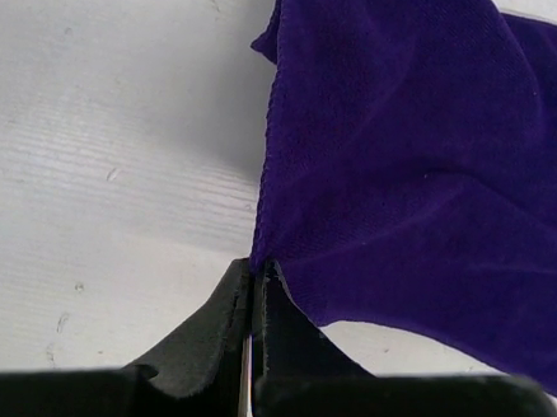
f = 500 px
(1) Find the distance between point <501, 289> and the camera. Reply in plain English.
Solution: The camera is separated from point <501, 289> by 28.1cm.
(2) In this image, is point <429, 135> over 50cm away from the camera?
Solution: No.
(3) How much more remote from the camera is point <52, 329> than point <454, 80>? Reply in plain English.
Solution: The difference in camera distance, point <52, 329> minus point <454, 80>, is 3.5cm.
(4) Tell me if point <508, 258> is farther away than point <413, 413>.
Solution: Yes.
(5) If you stretched a string from point <352, 223> straight to point <52, 329>, how long would it be? Reply in plain English.
Solution: Taking depth into account, point <352, 223> and point <52, 329> are 16.2cm apart.
(6) Tell me the distance from the viewpoint to point <352, 223>. Reply in plain English.
Solution: From the viewpoint of this photo, point <352, 223> is 23.3cm away.
